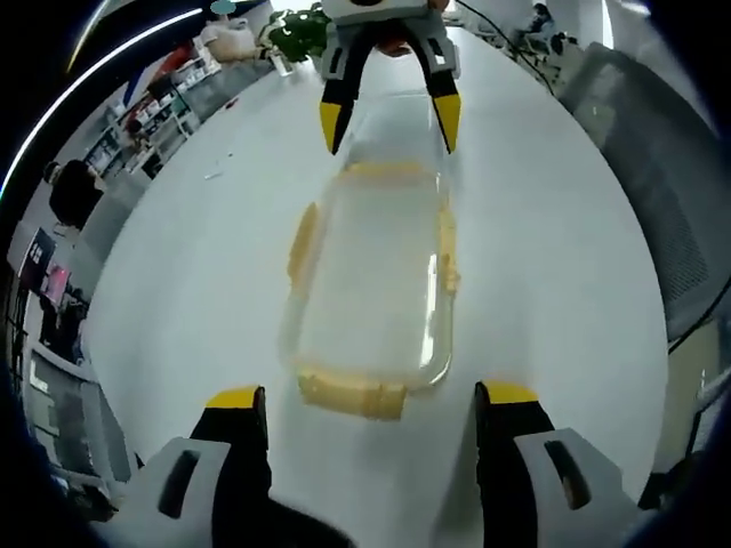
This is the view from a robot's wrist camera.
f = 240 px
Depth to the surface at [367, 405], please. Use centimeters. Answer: The depth is 13.2 centimeters.
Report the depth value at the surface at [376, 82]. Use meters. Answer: The surface at [376, 82] sits about 0.375 meters away.
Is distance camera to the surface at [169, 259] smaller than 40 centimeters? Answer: Yes.
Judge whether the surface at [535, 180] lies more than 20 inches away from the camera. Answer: No.
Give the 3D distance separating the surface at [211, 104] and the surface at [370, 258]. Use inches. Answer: It comes to 114.7 inches.
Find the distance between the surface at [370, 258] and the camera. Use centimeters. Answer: 17.9 centimeters.
